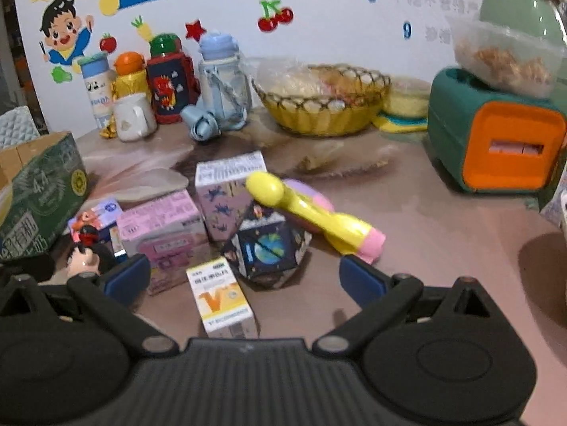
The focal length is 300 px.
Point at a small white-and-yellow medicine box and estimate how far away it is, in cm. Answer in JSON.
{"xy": [219, 298], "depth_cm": 20.7}
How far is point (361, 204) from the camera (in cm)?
33.1
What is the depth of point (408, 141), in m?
0.448
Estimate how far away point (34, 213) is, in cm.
29.5
